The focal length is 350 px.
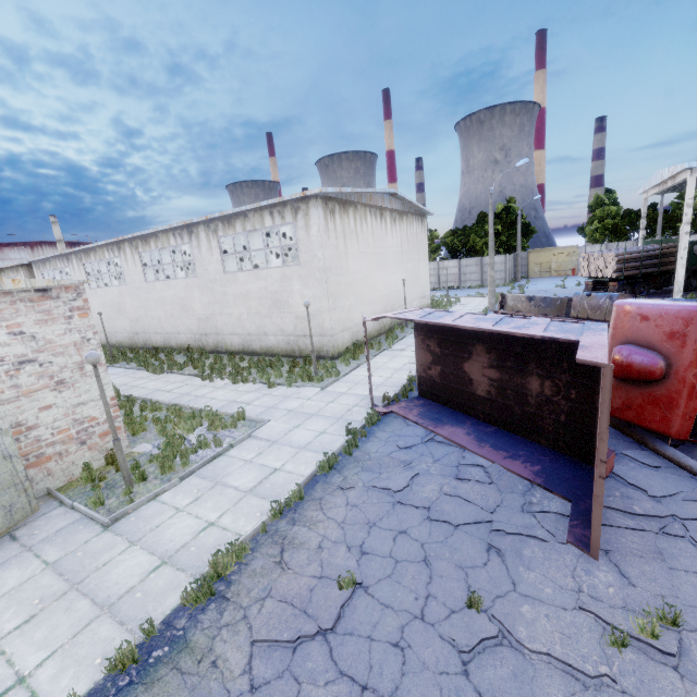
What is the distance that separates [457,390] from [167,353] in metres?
19.5

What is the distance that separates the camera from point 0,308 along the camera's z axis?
790cm

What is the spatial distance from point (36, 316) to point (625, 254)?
31.6 metres

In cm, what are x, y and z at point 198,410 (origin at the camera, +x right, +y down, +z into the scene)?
(-525, 216, 1221)

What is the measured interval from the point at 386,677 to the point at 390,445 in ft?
17.3

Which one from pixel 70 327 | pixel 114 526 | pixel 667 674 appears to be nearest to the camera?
pixel 667 674

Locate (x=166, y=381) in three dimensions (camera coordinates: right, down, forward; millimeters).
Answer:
(-9111, 1659, 17406)

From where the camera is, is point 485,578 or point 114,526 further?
point 114,526

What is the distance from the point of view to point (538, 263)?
48.2 meters

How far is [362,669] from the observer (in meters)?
4.22

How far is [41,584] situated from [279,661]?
466 centimetres

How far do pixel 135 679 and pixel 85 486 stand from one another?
6.03 m

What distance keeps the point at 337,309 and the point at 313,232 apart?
12.9ft

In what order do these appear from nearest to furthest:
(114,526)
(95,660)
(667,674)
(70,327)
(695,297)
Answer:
1. (667,674)
2. (95,660)
3. (114,526)
4. (70,327)
5. (695,297)

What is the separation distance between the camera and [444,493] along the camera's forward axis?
7094mm

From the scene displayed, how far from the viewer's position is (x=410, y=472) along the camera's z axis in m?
7.93

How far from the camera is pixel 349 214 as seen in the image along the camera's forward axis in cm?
1864

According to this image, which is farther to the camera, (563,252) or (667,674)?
(563,252)

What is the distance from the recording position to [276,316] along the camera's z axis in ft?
62.7

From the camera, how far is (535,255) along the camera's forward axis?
4812 cm

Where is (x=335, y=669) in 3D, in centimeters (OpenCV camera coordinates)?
(-15, 391, 425)

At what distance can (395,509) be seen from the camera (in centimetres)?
685
